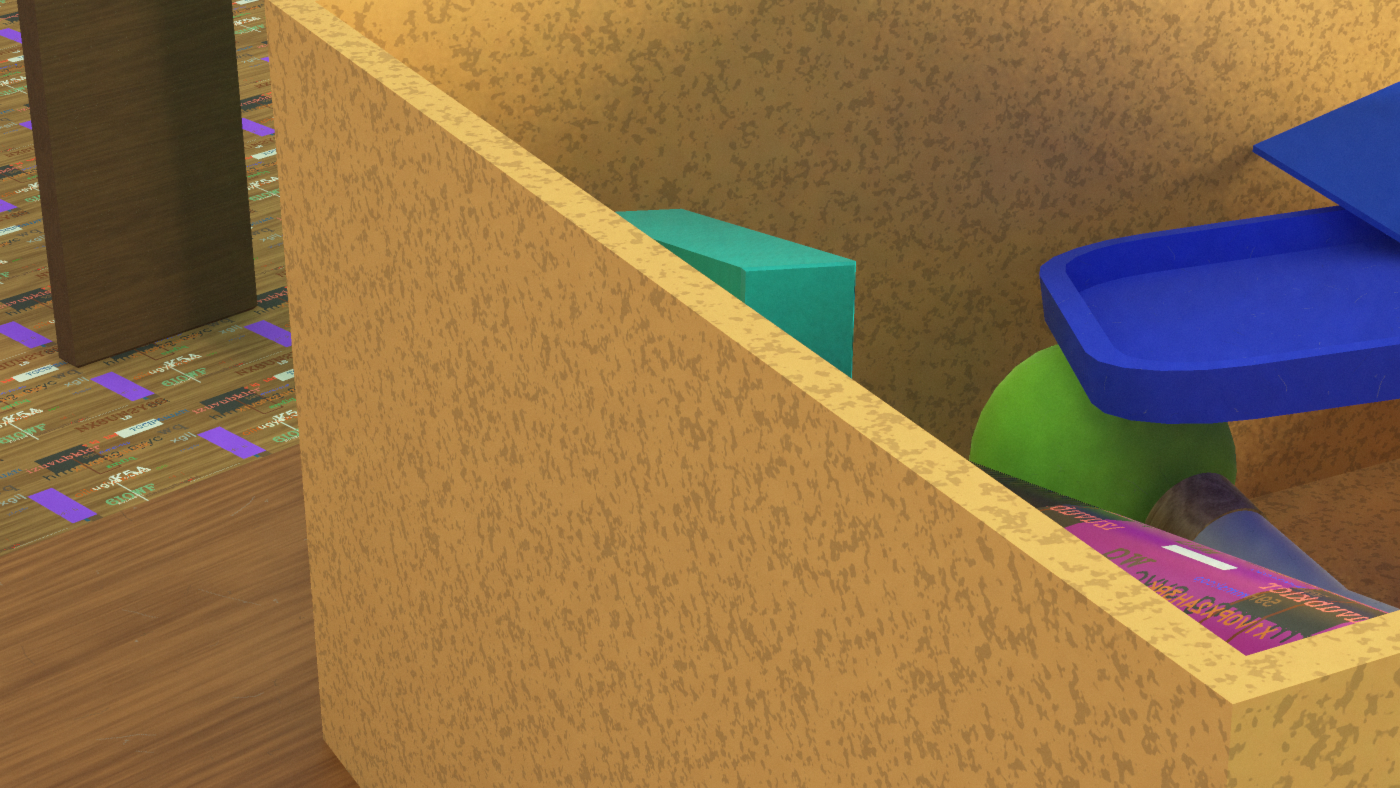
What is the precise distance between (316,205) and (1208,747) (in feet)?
1.21

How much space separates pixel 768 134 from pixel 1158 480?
0.479ft

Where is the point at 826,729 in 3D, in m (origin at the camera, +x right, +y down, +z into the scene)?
(0.023, 0.061, 0.505)

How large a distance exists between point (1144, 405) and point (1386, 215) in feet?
0.51

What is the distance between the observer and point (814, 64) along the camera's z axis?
0.79 m

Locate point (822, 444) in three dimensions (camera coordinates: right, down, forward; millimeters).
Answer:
(21, 9, 484)

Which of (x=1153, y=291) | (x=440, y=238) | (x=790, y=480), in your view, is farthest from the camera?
(x=1153, y=291)

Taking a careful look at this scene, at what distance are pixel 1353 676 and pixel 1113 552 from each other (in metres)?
0.20

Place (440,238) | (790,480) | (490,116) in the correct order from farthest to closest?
(490,116), (440,238), (790,480)

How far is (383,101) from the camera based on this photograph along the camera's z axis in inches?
25.51

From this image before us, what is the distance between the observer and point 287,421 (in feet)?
8.22

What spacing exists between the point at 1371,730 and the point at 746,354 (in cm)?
14.5

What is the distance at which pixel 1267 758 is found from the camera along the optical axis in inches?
15.57

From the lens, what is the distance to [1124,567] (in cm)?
59.0

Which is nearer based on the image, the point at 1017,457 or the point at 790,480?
the point at 790,480

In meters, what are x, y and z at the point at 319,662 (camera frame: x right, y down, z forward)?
(-0.108, 0.076, 0.790)

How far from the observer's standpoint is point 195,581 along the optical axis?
891 mm

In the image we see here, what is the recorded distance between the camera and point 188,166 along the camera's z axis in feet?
8.65

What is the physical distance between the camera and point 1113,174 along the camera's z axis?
0.85 metres

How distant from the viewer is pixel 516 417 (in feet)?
2.01

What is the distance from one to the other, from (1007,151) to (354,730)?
25.5cm

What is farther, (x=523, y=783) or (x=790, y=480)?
(x=523, y=783)

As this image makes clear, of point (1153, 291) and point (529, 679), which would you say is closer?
point (529, 679)
